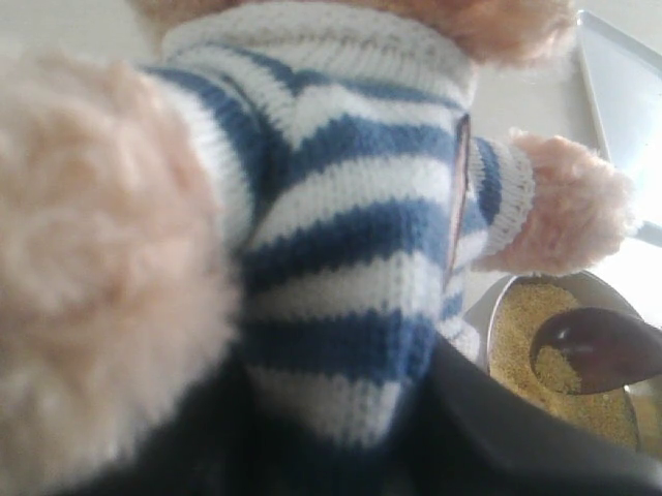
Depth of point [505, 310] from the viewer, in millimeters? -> 272
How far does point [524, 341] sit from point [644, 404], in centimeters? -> 7.6
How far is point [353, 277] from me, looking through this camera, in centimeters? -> 6.6
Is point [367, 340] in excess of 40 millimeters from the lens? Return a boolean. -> true
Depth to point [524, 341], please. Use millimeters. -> 271
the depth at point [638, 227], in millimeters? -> 440
